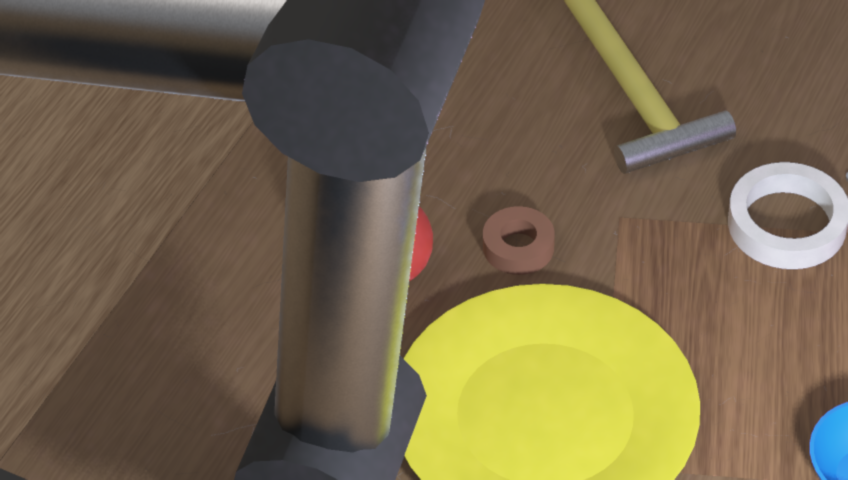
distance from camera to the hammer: 6 feet.
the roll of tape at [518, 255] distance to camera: 6 feet.
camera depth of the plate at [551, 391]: 6 feet.
